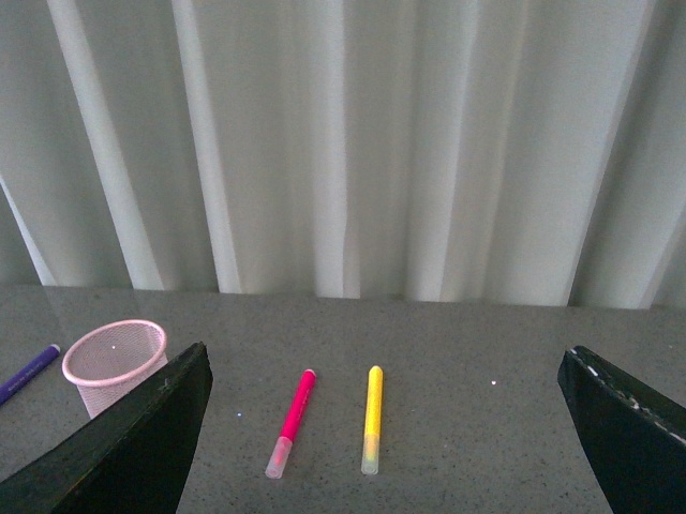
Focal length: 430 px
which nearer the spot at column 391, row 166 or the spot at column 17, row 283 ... the spot at column 391, row 166
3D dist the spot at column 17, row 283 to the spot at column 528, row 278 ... 828mm
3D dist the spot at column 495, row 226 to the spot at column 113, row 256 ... 610mm
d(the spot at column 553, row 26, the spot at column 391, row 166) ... 245mm
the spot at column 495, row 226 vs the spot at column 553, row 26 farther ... the spot at column 495, row 226
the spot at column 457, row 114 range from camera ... 507mm
